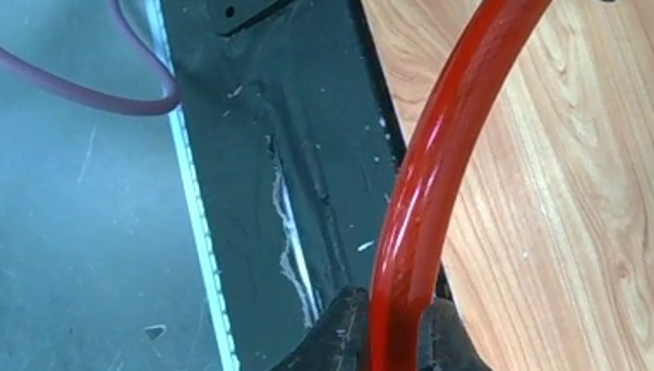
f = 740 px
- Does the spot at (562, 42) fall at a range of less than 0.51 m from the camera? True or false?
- true
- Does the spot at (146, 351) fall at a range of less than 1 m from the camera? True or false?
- true
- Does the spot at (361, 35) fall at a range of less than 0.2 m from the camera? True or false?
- false
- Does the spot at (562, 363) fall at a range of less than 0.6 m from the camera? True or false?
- true
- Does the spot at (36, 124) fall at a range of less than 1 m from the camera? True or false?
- true
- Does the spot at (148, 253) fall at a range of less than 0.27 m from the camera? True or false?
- false
